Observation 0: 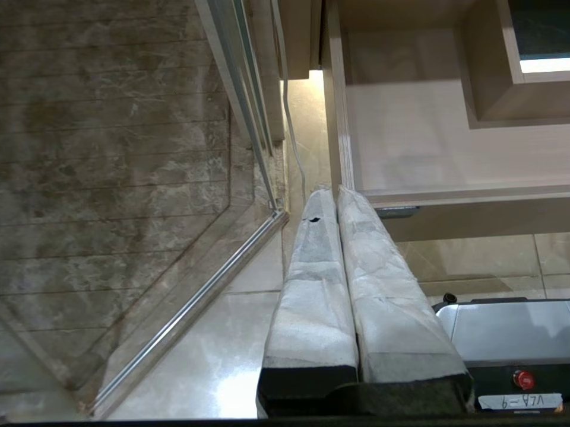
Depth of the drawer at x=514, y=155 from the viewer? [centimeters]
62.6 cm
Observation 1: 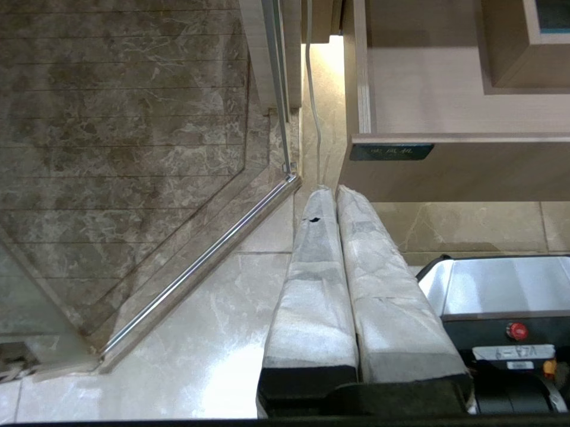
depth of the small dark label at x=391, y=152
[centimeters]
45.1 cm
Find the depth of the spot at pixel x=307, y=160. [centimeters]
88.2 cm
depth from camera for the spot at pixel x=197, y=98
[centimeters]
92.0 cm
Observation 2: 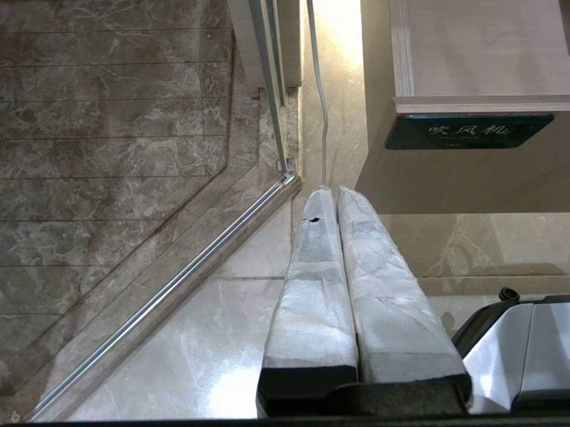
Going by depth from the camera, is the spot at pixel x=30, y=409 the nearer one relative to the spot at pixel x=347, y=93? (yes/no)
yes
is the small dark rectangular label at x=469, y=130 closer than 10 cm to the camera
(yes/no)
no
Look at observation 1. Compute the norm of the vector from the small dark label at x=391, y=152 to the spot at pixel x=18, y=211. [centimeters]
81.1 cm
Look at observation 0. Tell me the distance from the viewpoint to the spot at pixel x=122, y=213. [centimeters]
84.3 cm
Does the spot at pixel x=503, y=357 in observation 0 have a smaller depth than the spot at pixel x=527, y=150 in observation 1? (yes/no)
no
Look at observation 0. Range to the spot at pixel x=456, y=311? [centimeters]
56.9 cm
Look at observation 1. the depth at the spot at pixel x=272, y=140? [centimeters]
88.0 cm
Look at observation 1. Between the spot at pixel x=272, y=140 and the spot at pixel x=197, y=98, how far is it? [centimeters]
21.0 cm
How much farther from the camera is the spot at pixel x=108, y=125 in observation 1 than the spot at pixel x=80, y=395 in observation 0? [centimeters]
16.2 cm
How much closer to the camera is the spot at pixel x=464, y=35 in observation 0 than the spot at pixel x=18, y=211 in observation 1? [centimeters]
20.6 cm
